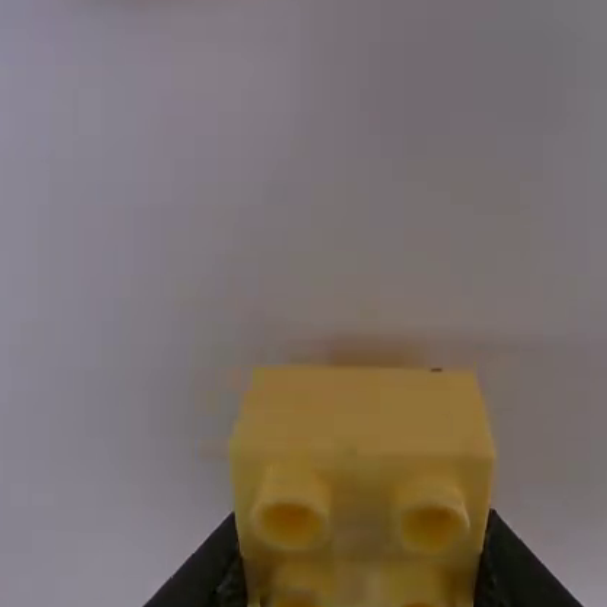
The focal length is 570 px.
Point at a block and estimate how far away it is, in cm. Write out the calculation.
Pixel: (362, 465)
Endpoints: (234, 500), (488, 507)
Span in the image = sqrt((488 - 234)^2 + (507 - 500)^2) = 254 px
True span ≈ 3.2 cm
Distance from the camera = focal length * true span / span in the image = 570 * 3.2 / 254 = 7.2 cm
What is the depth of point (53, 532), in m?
0.118
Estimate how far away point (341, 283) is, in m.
0.086
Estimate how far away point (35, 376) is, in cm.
9.8
